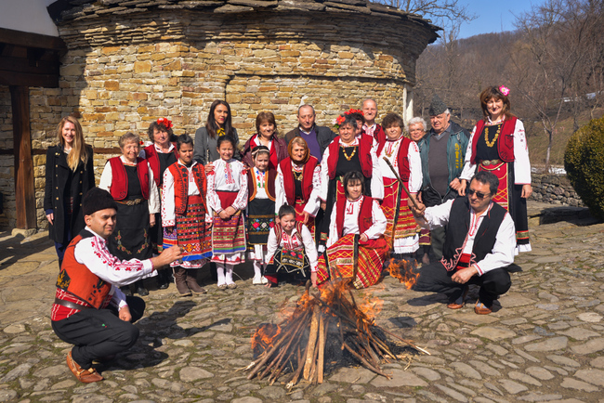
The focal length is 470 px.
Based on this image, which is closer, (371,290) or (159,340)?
(159,340)

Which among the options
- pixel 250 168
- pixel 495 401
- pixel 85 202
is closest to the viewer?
pixel 495 401

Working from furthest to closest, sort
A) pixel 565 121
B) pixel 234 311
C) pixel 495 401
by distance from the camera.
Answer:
pixel 565 121 > pixel 234 311 > pixel 495 401

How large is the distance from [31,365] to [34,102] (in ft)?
23.3

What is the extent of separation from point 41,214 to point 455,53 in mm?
30853

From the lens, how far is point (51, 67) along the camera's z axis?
29.8ft

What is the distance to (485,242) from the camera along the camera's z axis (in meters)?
4.27

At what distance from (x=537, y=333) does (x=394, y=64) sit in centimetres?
704

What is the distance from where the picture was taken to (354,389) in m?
3.00

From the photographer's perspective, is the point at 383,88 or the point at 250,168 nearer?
the point at 250,168

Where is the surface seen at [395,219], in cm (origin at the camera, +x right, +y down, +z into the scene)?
(117, 23, 591)

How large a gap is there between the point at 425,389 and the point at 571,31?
20.7 m

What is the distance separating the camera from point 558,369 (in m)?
3.36

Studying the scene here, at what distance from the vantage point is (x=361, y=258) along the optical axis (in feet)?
17.9

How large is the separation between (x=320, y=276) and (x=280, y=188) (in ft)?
3.80

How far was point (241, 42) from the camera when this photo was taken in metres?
8.63

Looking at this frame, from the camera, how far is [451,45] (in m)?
30.3

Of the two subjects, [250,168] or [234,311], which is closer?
[234,311]

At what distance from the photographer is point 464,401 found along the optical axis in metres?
2.88

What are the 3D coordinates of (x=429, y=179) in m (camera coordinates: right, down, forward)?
(1.64, -0.28, 6.04)

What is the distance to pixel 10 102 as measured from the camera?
9.34 meters

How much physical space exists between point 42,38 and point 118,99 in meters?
1.78

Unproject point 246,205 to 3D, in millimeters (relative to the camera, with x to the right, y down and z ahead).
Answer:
(-673, 51, 5730)
